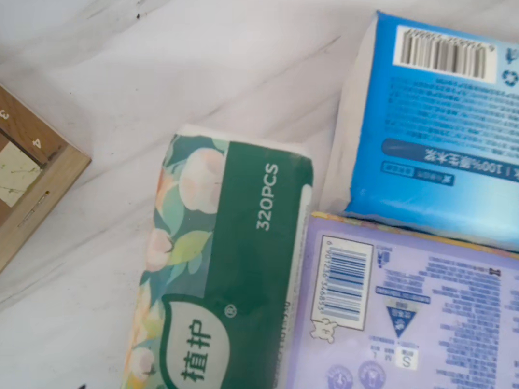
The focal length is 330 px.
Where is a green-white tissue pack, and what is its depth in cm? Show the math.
Location: (215, 297)
Edges: (134, 323), (287, 351)
Span in the image = √((287 - 134)² + (351 - 323)²) = 156 px
Real span ≈ 5.3 cm
Distance = focal length × real span / span in the image = 330 × 5.3 / 156 = 11.2 cm
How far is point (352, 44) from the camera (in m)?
0.22
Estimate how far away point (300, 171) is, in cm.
11.5
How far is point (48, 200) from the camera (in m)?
0.19
